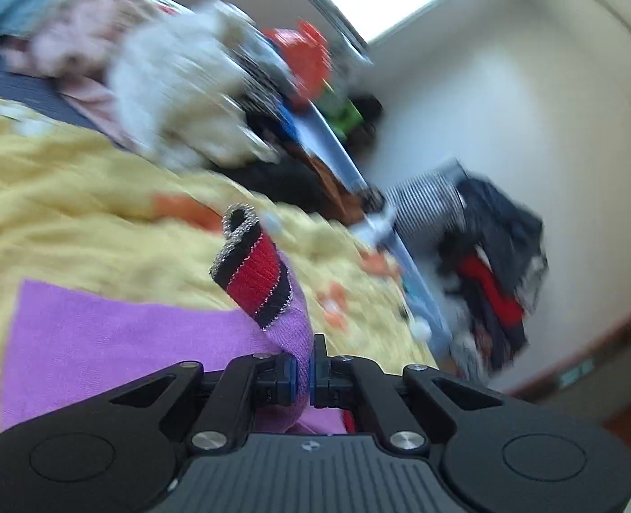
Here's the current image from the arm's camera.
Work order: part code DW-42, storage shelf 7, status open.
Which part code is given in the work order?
The part code is DW-42.
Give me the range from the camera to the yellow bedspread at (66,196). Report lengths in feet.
0.8 feet
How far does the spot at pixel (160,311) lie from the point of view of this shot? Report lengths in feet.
0.9 feet
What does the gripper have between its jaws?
It is holding a piece of purple fabric with a red and black striped band at its end.
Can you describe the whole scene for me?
A black two-fingered gripper holds up purple fabric over a yellow cover. Behind it are piles of clothes and cloth in many colours, and more dark clothes are bunched against a pale wall. The view is tilted, with a bright opening at the top.
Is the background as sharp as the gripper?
No, the background looks softer and blurrier than the gripper.
